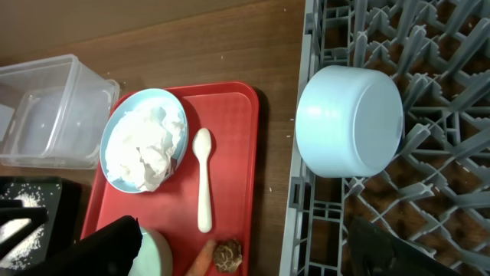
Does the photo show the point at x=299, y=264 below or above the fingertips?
In the photo, the point at x=299, y=264 is below the fingertips.
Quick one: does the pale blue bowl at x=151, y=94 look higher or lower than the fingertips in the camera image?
In the camera image, the pale blue bowl at x=151, y=94 appears higher than the fingertips.
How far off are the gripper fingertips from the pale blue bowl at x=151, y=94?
It measures 400mm.
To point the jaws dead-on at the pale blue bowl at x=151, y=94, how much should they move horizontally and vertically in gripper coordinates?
Move 164mm left and 43mm down.
